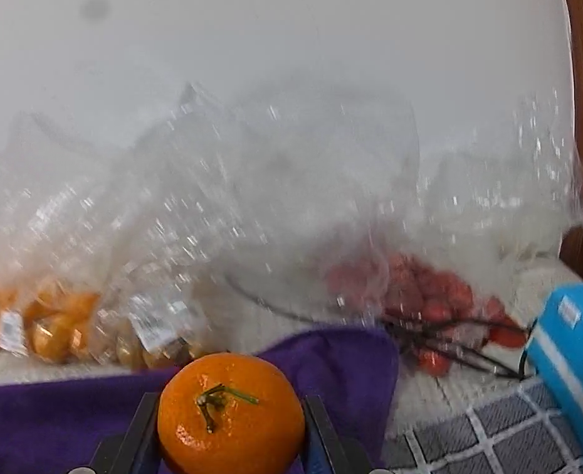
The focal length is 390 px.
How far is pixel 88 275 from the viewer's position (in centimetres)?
30.1

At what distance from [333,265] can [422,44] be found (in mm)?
247

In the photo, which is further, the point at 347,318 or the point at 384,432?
the point at 347,318

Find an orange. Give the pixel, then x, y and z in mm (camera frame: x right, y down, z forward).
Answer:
(230, 425), at (-14, 45, 84)

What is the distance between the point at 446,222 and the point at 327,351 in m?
0.165

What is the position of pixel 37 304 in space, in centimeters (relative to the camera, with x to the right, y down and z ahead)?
(-22.5, 5.3, 28.7)

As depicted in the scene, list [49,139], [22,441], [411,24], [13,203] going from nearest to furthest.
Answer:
1. [22,441]
2. [49,139]
3. [13,203]
4. [411,24]

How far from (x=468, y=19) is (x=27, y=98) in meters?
0.440

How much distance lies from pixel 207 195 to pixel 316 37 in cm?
18.9

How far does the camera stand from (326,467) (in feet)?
0.252

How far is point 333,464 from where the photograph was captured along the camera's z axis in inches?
2.96

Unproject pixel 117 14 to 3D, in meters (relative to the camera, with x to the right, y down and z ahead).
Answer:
(-0.145, -0.212, 0.286)

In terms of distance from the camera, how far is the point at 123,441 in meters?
0.077

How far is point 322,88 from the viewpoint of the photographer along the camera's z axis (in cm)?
33.8

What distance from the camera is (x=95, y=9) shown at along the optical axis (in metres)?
0.280

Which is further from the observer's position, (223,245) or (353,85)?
(353,85)

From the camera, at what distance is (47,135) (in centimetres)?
23.6

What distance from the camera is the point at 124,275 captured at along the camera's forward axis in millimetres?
281
